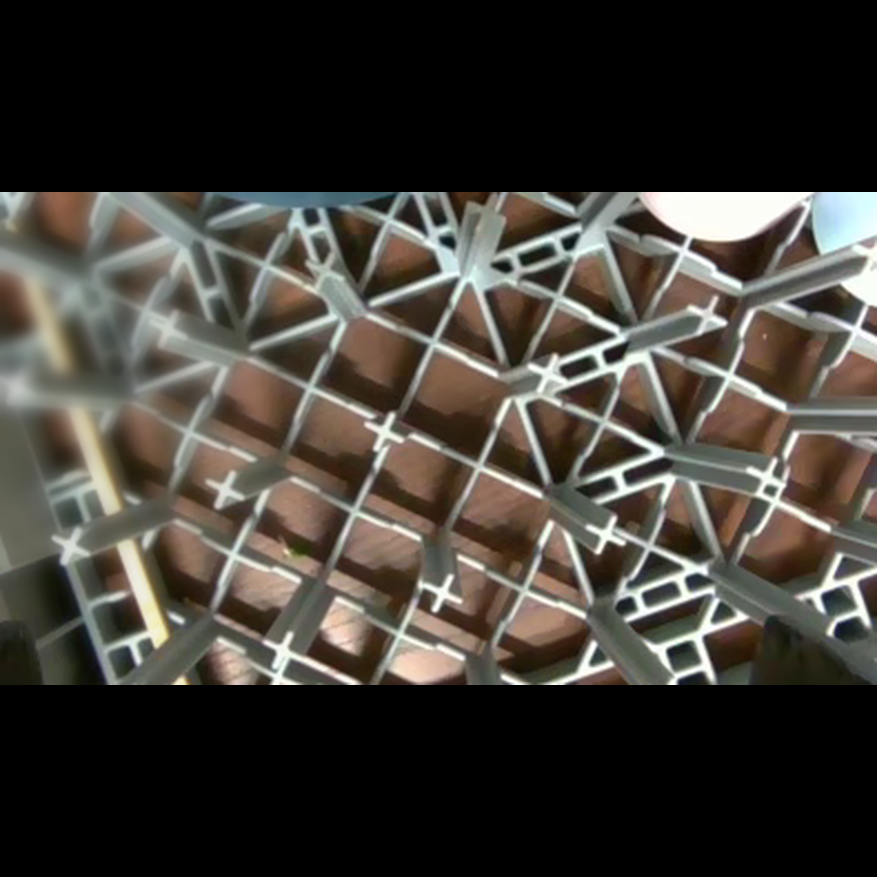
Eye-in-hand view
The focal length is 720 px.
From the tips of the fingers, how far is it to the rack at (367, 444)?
0.222 m
